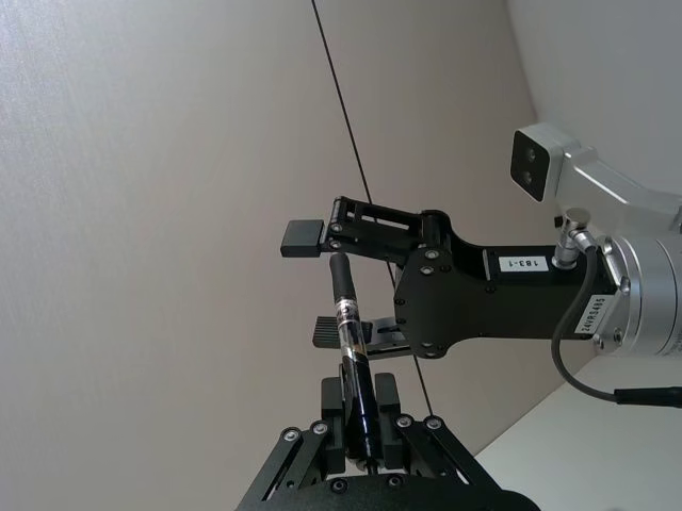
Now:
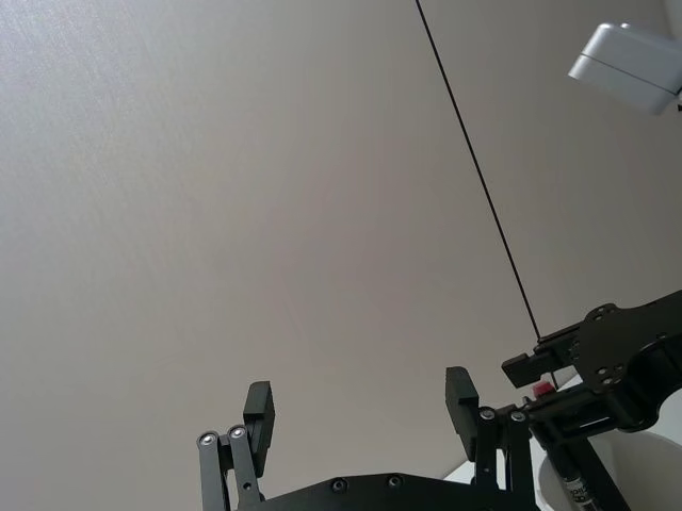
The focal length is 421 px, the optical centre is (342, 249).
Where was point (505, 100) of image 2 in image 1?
[413, 197]
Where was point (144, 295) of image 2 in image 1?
[12, 350]
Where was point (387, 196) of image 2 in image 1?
[296, 271]
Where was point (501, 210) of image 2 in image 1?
hidden
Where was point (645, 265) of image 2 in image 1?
[529, 358]
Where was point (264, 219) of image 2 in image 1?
[167, 281]
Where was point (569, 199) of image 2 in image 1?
hidden
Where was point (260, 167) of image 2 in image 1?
[171, 229]
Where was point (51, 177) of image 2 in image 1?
out of view
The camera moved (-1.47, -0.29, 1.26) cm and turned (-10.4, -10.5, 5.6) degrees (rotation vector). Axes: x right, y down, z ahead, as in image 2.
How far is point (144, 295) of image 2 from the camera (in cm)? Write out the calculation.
Match in image 1: (12, 350)
Lens distortion: small
Corrected for the turn = (12, 350) rotated by (10.4, 10.5, -5.6) degrees = (135, 289)
Shift in x = 135 - 144 = -9 px, too small to triangulate
Estimated depth ≈ 35.0 cm
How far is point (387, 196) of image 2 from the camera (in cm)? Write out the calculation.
Match in image 1: (296, 271)
Lens distortion: small
Corrected for the turn = (296, 271) rotated by (10.4, 10.5, -5.6) degrees = (372, 195)
Shift in x = 372 - 387 = -15 px
Pixels from centre = 372 - 342 = 30 px
Depth = (focal length · move right - pixels from centre · move ahead) / shift = (421 · (-1.47) - 30 · 1.26) / (-15) = (-618.87 - 37.8) / (-15) = -656.67 / (-15) = 43.8 cm
